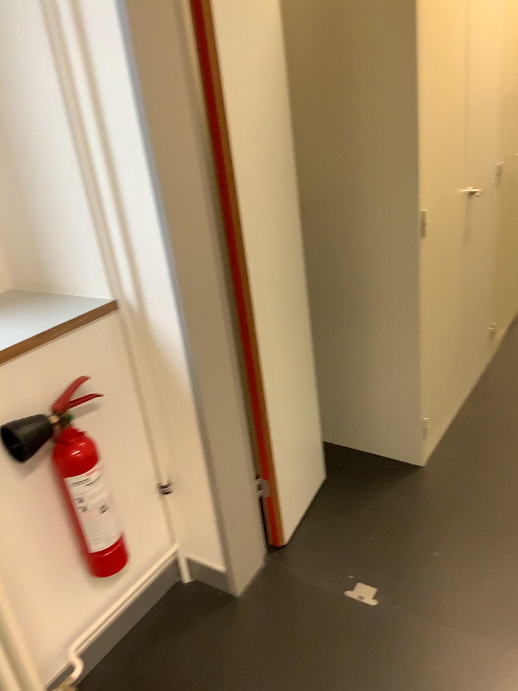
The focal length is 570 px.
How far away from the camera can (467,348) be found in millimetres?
2680

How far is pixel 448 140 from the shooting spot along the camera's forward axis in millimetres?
2041

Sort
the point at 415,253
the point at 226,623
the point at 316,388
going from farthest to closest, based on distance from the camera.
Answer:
the point at 316,388, the point at 415,253, the point at 226,623

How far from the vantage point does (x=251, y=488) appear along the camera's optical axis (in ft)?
6.01

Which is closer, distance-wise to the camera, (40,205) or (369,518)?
(40,205)

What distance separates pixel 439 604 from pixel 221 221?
4.10 ft

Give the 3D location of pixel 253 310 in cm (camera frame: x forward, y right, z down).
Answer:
(165, -1, -8)

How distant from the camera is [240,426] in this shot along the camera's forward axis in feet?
5.67

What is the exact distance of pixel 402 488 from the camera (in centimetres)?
214

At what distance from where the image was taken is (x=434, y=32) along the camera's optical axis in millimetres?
1884

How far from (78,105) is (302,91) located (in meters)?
0.86

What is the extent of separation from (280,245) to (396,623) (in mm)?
1144

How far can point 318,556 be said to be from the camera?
1882 millimetres

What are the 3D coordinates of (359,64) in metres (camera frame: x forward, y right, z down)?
(1.80, 0.32, -0.86)

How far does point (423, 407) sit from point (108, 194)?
144cm

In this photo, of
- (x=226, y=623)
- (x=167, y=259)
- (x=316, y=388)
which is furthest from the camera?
(x=316, y=388)

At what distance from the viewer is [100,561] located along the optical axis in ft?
4.86

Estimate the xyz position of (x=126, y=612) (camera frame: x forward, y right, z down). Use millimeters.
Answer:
(1721, -394, 825)

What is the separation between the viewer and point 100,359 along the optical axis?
152cm

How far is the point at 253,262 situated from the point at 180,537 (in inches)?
35.4

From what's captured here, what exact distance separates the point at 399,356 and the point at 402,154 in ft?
2.37

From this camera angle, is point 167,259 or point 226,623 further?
point 226,623

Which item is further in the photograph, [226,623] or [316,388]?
[316,388]
